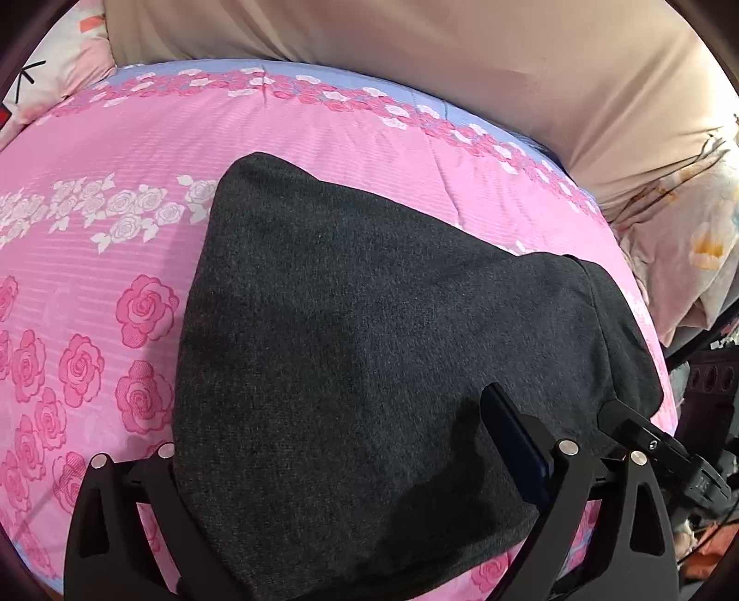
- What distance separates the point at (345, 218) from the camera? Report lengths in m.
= 0.139
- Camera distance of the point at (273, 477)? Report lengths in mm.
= 73
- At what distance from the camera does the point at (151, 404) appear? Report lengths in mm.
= 91
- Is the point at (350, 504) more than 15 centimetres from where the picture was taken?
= No
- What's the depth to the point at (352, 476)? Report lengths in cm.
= 8.3
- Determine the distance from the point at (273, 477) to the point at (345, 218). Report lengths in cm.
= 11.9
